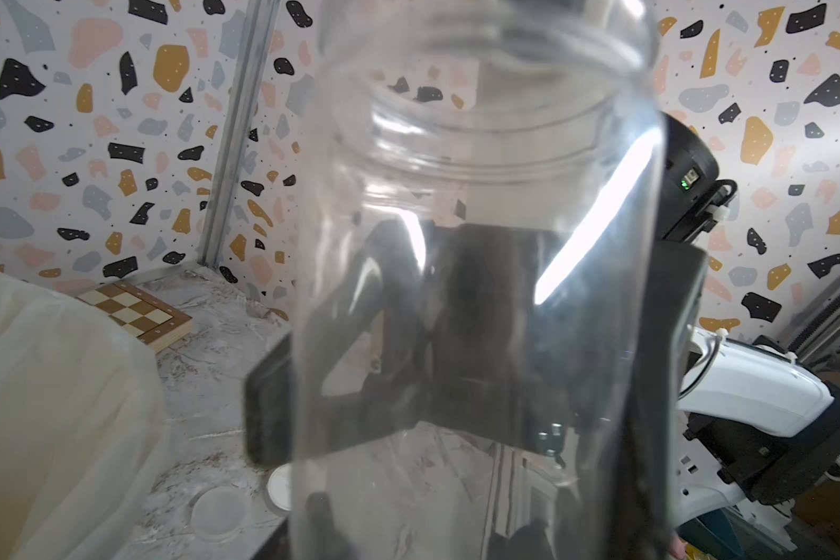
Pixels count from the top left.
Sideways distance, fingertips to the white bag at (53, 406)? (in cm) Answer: Left: 19.1 cm.
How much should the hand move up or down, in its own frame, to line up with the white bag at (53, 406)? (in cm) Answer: Down: 3.0 cm.
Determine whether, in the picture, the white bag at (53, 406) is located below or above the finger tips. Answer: Above.
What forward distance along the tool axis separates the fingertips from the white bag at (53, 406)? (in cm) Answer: 7.3 cm.
